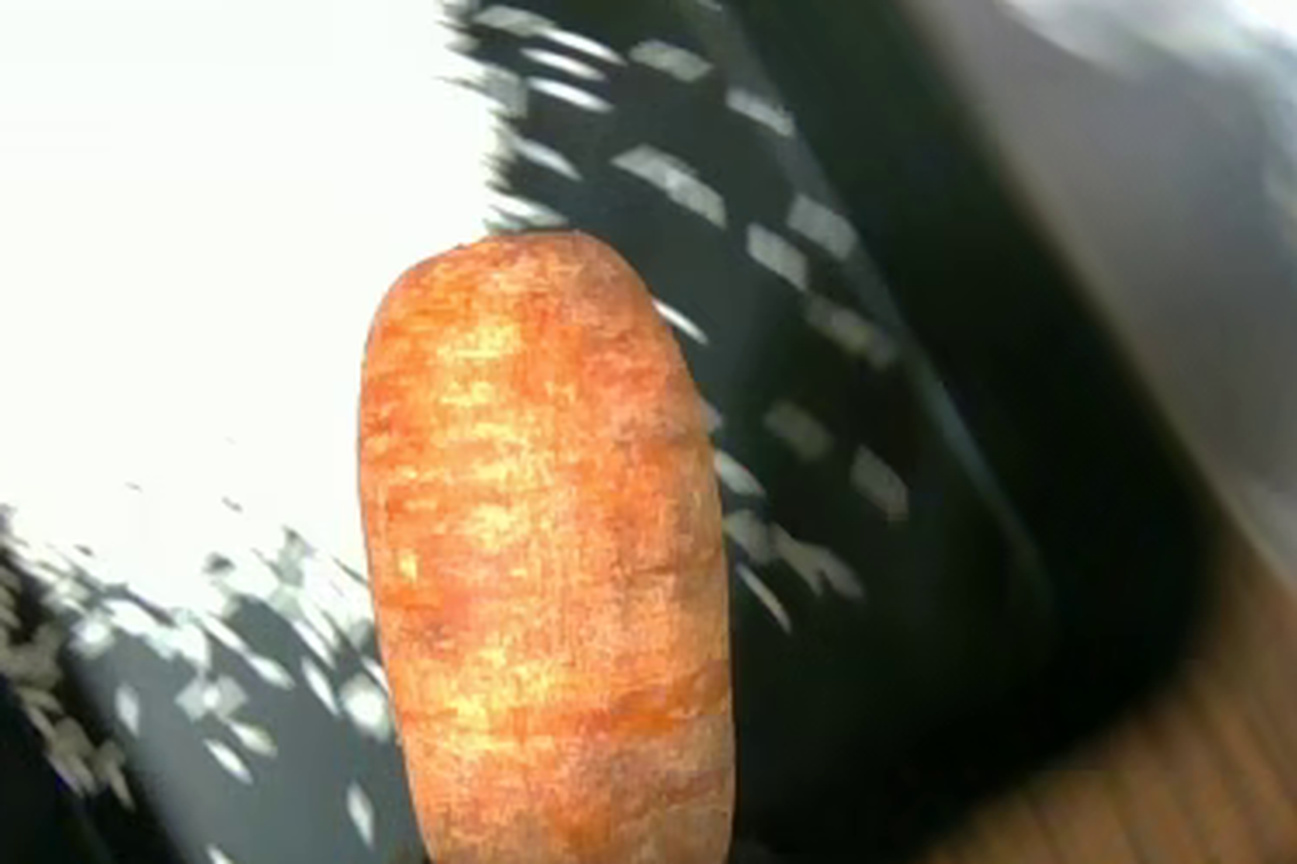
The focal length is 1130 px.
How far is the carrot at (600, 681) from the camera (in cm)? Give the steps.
Real size: about 2.5 cm
Edges: (396, 706), (727, 667)
Size in the image = sqrt((727 - 396)^2 + (706 - 667)^2) = 333 px
Depth = focal length * real size / size in the image = 1130 * 2.5 / 333 = 8.5 cm
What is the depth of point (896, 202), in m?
0.205
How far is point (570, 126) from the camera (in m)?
0.204
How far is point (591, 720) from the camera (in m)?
0.079
